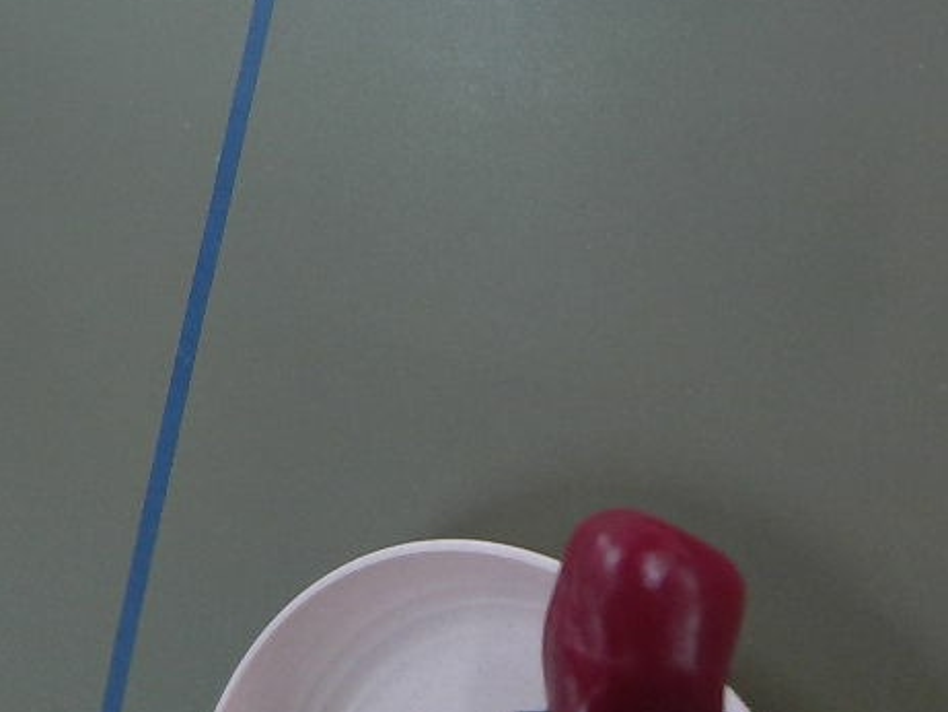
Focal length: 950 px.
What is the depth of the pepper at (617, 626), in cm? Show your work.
Actual size ≈ 3.3 cm
Edges: (545, 626), (739, 626)
Size in pixels = 739 − 545 = 194 px
Depth = focal length × actual size ÷ size in pixels = 950 × 3.3 ÷ 194 = 16.2 cm
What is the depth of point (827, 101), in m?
0.249
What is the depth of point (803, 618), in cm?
23.1
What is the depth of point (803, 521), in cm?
23.5
